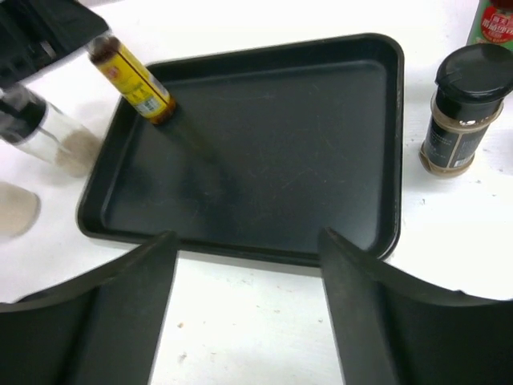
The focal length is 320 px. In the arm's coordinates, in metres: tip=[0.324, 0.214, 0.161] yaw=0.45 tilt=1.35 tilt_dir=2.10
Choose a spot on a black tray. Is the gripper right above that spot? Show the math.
Black tray: at (278, 148)
Where the gripper would land: (310, 287)
Offset right in the picture ≈ -0.019 m
Offset up in the picture ≈ 0.142 m
Picture right, in the arm's axes = (cos(yaw), sin(yaw)) = (cos(0.45), sin(0.45)) = (0.900, 0.435)
Picture up, in the arm's axes = (-sin(yaw), cos(yaw)) = (-0.435, 0.900)
Move = offset right × picture right + offset up × picture up = -0.019 × (0.900, 0.435) + 0.142 × (-0.435, 0.900) = (-0.079, 0.120) m
Target = tip + move = (0.324, 0.214) + (-0.079, 0.120) = (0.245, 0.334) m
Distance to move = √((-0.079)² + 0.120²) = 0.144 m
Lined up (within 0.02 m)? 0.144 ≥ 0.02, so no
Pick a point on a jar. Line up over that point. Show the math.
Jar: at (34, 126)
Where the gripper would land: (310, 287)
Offset right in the picture ≈ -0.266 m
Offset up in the picture ≈ 0.172 m
Picture right, in the arm's axes = (cos(yaw), sin(yaw)) = (cos(0.45), sin(0.45)) = (0.900, 0.435)
Picture up, in the arm's axes = (-sin(yaw), cos(yaw)) = (-0.435, 0.900)
Move = offset right × picture right + offset up × picture up = -0.266 × (0.900, 0.435) + 0.172 × (-0.435, 0.900) = (-0.314, 0.039) m
Target = tip + move = (0.324, 0.214) + (-0.314, 0.039) = (0.010, 0.253) m
Distance to move = √((-0.314)² + 0.039²) = 0.316 m
Lined up before the move (within 0.02 m)? 0.316 ≥ 0.02, so no
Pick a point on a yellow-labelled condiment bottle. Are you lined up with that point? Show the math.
Yellow-labelled condiment bottle: at (143, 91)
Where the gripper would land: (310, 287)
Offset right in the picture ≈ -0.160 m
Offset up in the picture ≈ 0.217 m
Picture right, in the arm's axes = (cos(yaw), sin(yaw)) = (cos(0.45), sin(0.45)) = (0.900, 0.435)
Picture up, in the arm's axes = (-sin(yaw), cos(yaw)) = (-0.435, 0.900)
Move = offset right × picture right + offset up × picture up = -0.160 × (0.900, 0.435) + 0.217 × (-0.435, 0.900) = (-0.238, 0.126) m
Target = tip + move = (0.324, 0.214) + (-0.238, 0.126) = (0.086, 0.340) m
Distance to move = √((-0.238)² + 0.126²) = 0.269 m
Lined up (within 0.02 m)? 0.269 ≥ 0.02, so no
